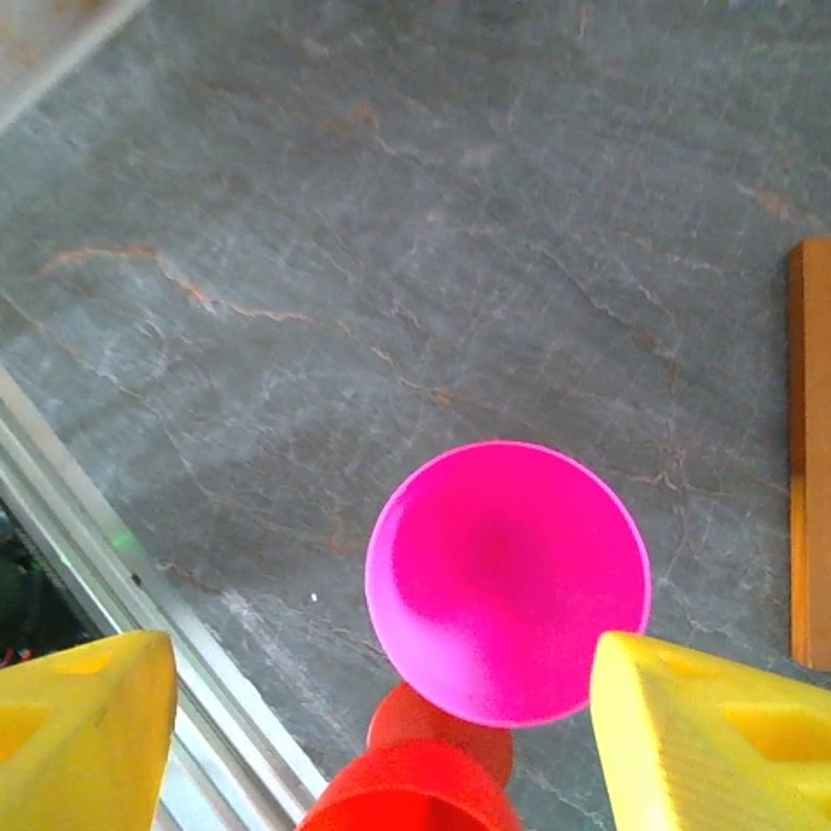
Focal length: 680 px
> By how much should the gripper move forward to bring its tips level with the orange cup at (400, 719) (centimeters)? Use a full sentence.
The gripper's remaining advance to be level with the orange cup at (400, 719) is 16.4 cm.
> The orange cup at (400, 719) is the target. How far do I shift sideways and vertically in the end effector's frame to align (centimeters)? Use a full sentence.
To line the gripper up with the orange cup at (400, 719) in its own frame, it should move 0.8 cm right and 21.1 cm down.
